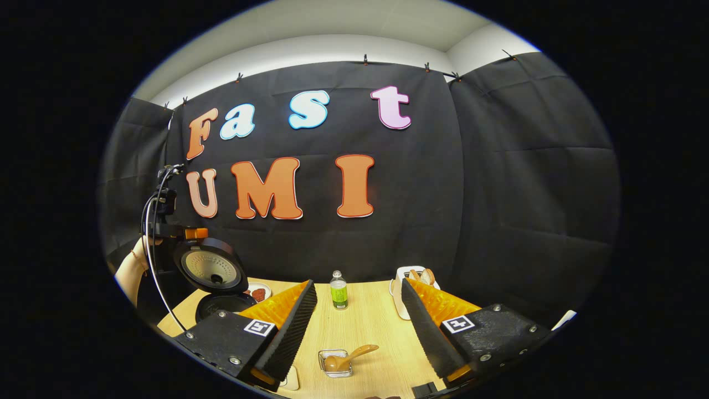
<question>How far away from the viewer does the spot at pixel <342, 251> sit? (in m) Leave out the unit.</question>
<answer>0.830</answer>
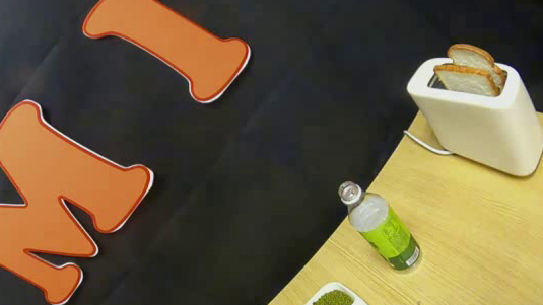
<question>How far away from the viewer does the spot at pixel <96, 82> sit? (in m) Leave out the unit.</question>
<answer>0.500</answer>
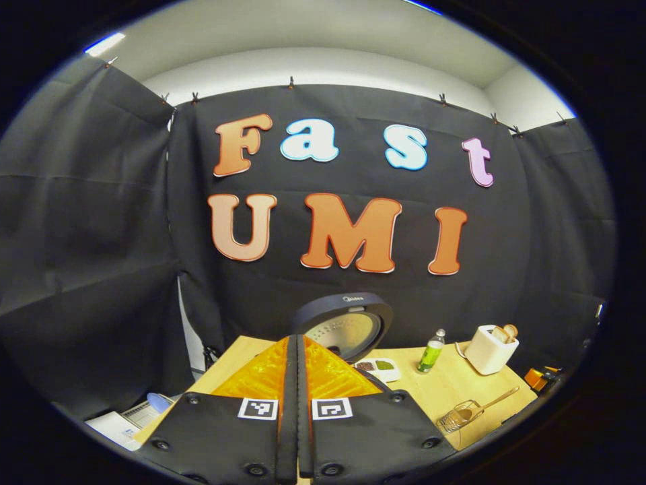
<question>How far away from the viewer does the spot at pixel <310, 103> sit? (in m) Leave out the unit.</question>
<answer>0.792</answer>
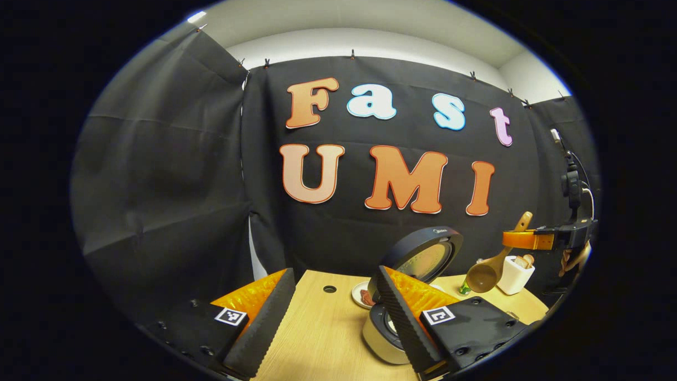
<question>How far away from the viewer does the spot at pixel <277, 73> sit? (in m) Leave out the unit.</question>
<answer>0.821</answer>
